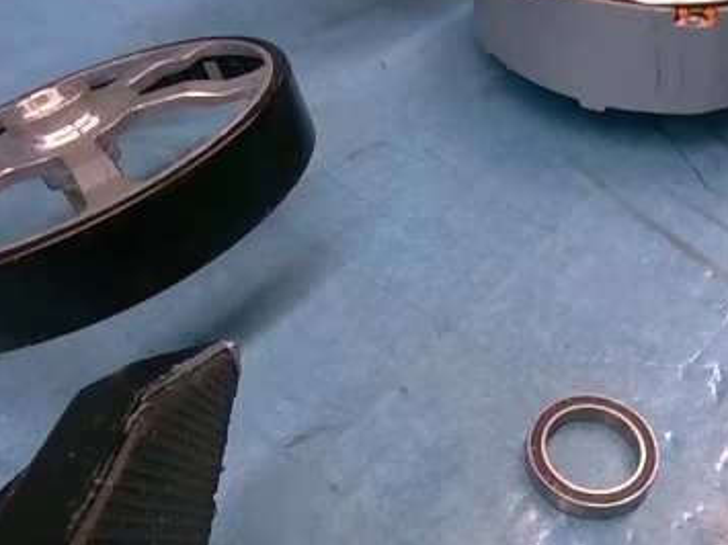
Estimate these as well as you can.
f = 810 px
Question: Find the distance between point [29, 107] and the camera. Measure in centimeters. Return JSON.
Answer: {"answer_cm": 15.3}

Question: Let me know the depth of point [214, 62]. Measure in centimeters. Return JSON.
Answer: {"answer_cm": 17.2}

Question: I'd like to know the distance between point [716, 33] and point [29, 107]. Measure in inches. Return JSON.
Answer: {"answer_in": 5.2}

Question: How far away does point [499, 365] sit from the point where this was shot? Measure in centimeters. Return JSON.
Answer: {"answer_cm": 14.1}

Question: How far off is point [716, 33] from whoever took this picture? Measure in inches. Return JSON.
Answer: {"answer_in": 6.3}

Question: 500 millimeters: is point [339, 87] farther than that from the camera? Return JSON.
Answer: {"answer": false}

